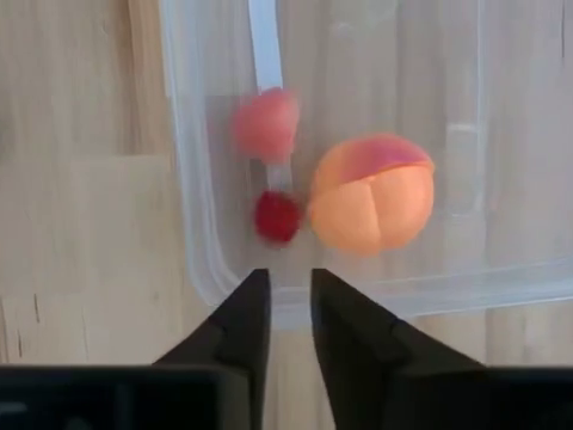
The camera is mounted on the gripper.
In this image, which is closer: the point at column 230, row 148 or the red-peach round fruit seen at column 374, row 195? It looks like the red-peach round fruit seen at column 374, row 195 is nearer.
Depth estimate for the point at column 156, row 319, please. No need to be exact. It's roughly 19 centimetres from the lens.
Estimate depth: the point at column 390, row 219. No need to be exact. Somewhere near 16 centimetres.
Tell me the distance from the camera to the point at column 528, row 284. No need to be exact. That's 23 centimetres.
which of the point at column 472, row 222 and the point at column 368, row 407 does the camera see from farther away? The point at column 472, row 222, by depth.
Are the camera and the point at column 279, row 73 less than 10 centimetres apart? No.
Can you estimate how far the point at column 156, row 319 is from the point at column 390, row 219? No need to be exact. Approximately 13 centimetres.
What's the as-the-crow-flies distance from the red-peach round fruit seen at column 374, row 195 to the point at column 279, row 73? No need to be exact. ~8 centimetres
